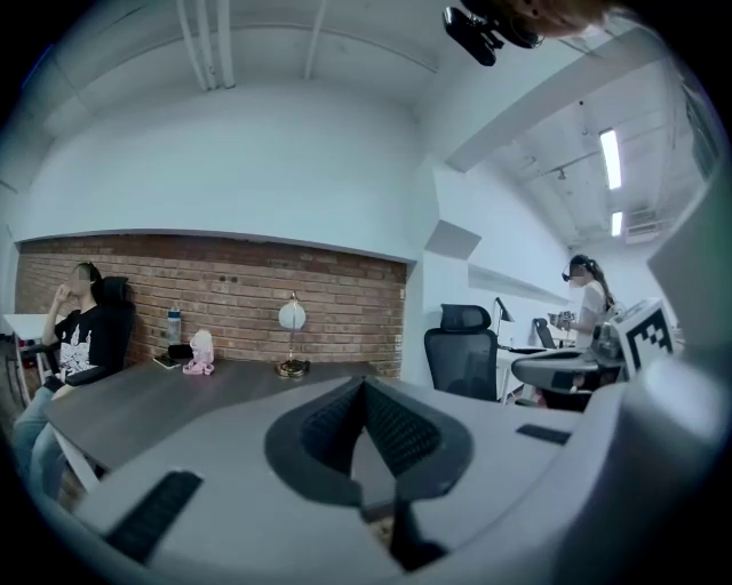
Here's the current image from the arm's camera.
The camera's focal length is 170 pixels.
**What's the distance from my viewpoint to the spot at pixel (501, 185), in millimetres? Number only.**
1718

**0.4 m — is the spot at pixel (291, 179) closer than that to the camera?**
No

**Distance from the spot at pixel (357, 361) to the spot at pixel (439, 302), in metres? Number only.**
0.632

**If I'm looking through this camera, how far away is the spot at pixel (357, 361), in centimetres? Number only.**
101.9

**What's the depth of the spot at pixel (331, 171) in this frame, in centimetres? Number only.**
89.6

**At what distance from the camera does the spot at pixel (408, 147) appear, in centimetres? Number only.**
114.4

